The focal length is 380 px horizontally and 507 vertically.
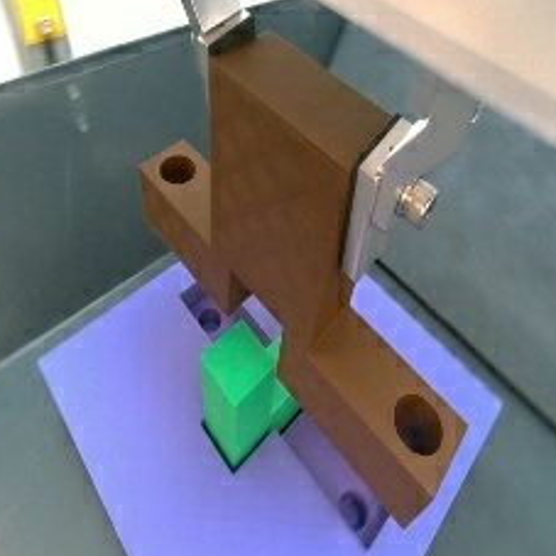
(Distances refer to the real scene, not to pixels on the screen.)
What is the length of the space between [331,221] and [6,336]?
0.307 m

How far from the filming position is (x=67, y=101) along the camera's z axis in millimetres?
287

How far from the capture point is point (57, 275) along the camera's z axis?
319mm

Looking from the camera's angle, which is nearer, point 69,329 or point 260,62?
point 260,62

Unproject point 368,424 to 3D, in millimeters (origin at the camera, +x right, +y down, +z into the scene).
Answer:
(34, 41, 144)

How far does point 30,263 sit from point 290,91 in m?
0.274

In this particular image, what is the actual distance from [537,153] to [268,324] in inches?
10.63

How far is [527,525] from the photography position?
287mm

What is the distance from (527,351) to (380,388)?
257mm

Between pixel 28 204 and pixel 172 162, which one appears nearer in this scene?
pixel 172 162

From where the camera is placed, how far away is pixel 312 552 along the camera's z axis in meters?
0.211

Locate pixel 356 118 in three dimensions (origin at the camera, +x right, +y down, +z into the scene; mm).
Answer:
(24, -37, 119)

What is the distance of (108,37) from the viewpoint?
348 millimetres

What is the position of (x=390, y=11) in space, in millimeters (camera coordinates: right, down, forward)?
(22, -39, 74)

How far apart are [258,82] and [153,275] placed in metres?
0.277

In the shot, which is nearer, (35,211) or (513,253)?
(35,211)

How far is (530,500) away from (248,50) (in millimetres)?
323

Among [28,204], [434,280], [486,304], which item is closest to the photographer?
[28,204]

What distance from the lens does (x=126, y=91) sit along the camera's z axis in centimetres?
31.5

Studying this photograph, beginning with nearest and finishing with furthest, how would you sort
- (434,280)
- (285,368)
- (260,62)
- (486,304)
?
(260,62) < (285,368) < (486,304) < (434,280)

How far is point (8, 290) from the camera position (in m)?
0.296

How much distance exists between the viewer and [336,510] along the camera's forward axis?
22.4 cm

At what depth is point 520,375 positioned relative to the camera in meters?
0.338
